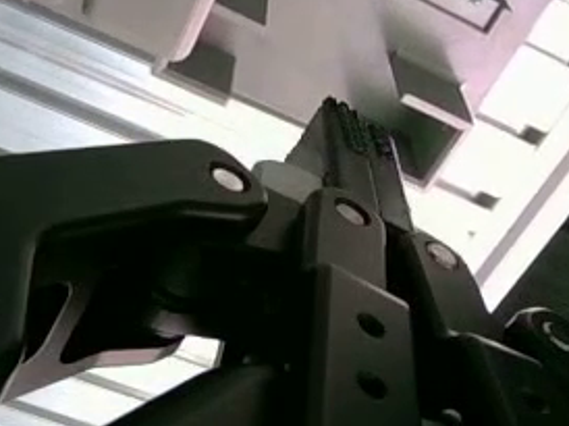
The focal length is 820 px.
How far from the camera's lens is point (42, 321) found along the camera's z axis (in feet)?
0.324

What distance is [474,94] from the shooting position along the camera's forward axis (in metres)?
0.370

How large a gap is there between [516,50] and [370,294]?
283mm

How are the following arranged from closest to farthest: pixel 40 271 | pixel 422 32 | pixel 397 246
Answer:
pixel 40 271 < pixel 397 246 < pixel 422 32

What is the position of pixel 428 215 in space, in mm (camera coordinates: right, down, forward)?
(72, 1, 412)

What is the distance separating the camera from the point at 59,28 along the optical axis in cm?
35.9

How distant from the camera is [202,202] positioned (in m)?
0.108

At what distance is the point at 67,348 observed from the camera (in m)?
0.107

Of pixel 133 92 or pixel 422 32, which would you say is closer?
pixel 422 32

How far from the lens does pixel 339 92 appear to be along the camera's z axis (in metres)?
0.369

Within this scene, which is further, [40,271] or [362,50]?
[362,50]

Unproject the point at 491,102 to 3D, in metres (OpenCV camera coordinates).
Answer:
(0.095, -0.051, 0.377)

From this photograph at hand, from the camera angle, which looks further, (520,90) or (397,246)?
(520,90)

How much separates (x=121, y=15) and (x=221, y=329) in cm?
11.7

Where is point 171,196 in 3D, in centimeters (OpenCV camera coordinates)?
(-1.5, -0.2, 10.6)

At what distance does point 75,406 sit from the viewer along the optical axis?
1.589ft

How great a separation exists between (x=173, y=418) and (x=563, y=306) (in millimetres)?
1552

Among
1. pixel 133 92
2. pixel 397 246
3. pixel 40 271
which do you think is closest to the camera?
pixel 40 271

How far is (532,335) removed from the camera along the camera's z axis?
11.9 centimetres

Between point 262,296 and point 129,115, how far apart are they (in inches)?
11.12

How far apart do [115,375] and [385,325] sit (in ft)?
1.304

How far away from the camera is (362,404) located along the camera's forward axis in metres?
0.083
